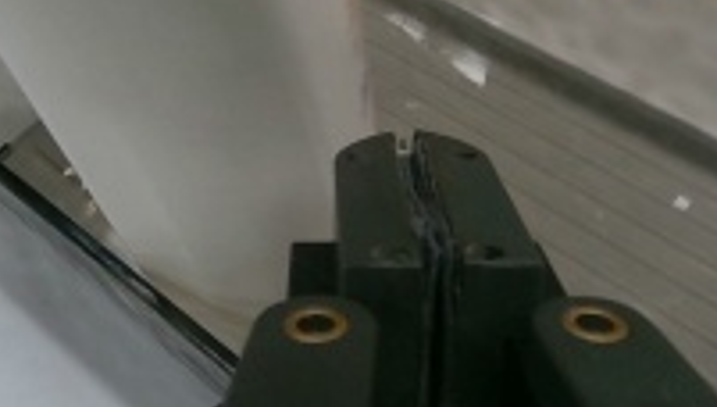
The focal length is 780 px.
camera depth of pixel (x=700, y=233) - 0.221 metres
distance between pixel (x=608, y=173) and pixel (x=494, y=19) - 0.067 metres
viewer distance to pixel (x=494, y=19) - 0.262 metres
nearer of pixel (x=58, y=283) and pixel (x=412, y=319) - pixel (x=412, y=319)
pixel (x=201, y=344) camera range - 0.120 metres
